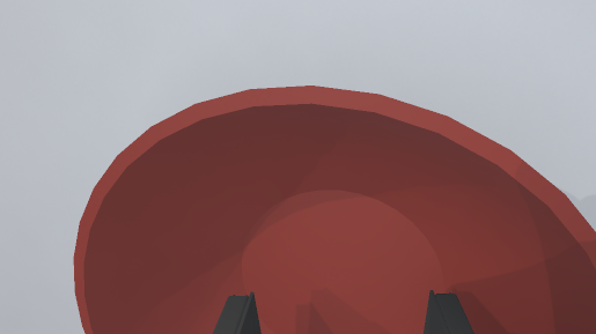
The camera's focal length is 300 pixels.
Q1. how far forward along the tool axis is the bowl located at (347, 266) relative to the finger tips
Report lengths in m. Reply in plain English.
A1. Along where the gripper points, the separation between its tips and the bowl located at (347, 266) is 0.016m.

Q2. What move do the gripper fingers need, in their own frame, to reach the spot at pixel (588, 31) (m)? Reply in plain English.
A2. Getting the fingertips onto the spot at pixel (588, 31) requires moving 0.058m right, 0.076m up and 0.018m forward.

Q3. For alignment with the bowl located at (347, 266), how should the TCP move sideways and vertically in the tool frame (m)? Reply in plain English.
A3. The in-plane displacement between the gripper axis and the bowl located at (347, 266) amounts to 0.002m right and 0.006m up.

